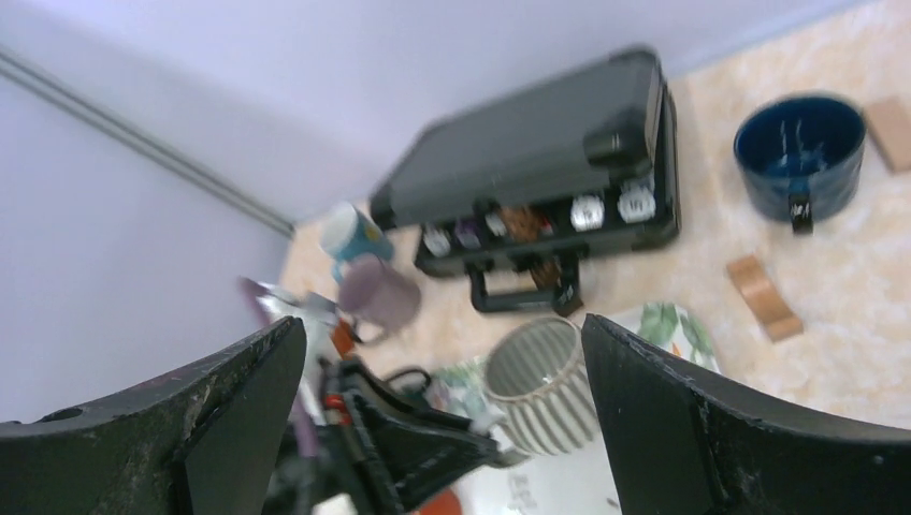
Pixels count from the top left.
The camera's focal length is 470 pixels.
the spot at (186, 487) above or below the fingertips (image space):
below
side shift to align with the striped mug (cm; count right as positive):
5.6
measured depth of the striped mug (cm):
39.6
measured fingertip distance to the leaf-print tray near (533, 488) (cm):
38.0
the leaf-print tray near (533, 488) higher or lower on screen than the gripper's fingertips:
lower
